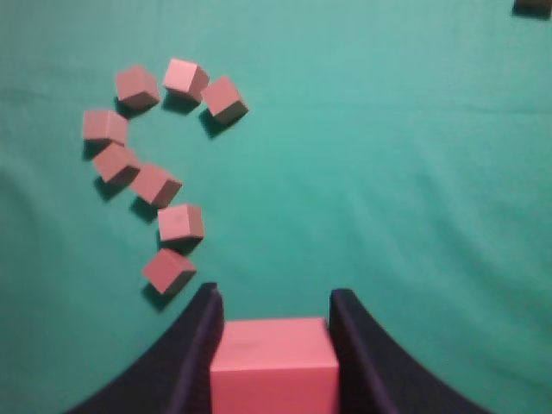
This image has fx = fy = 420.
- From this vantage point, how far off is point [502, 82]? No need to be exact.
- 362 mm
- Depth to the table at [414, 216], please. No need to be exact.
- 364 mm
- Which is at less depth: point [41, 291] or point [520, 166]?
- point [520, 166]
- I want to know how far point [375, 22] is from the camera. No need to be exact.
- 403 mm
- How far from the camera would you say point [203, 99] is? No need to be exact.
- 433 mm
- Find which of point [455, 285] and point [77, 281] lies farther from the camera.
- point [77, 281]
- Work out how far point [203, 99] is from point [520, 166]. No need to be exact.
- 296 mm
